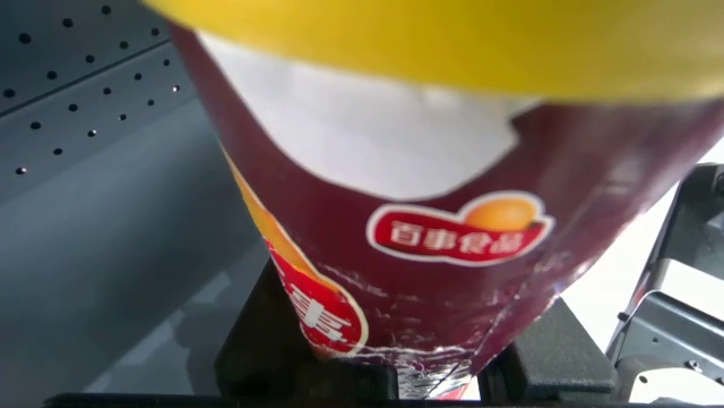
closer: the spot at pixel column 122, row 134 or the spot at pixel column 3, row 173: the spot at pixel column 3, row 173
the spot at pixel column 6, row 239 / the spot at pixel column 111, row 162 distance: 6.7 centimeters
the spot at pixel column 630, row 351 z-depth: 39.9 centimeters
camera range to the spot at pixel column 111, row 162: 23.3 centimeters
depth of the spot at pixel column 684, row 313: 38.0 centimeters
